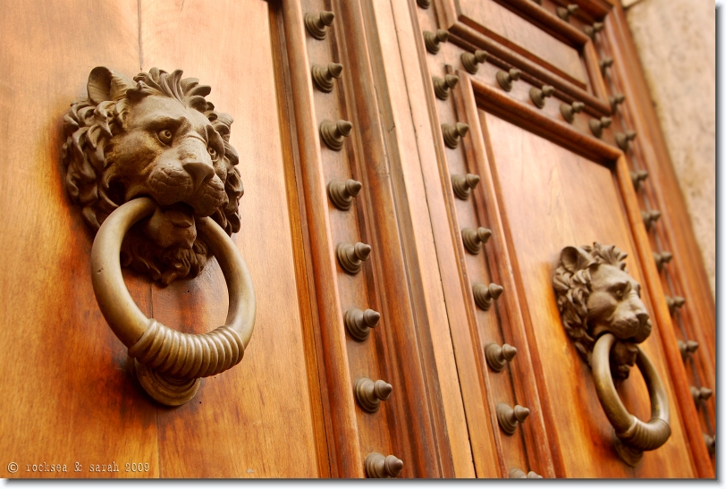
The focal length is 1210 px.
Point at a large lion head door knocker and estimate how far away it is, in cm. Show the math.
Position in the image: (160, 214)
Edges: (133, 80), (192, 394)
Span in the image = sqrt((192 - 133)**2 + (394 - 80)**2) = 319 px
Real span ~ 27.0 cm
Distance = focal length * real span / span in the image = 1210 * 27.0 / 319 = 102.4 cm
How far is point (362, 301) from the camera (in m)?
1.21
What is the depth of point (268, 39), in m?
1.31
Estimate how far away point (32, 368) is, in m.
0.95
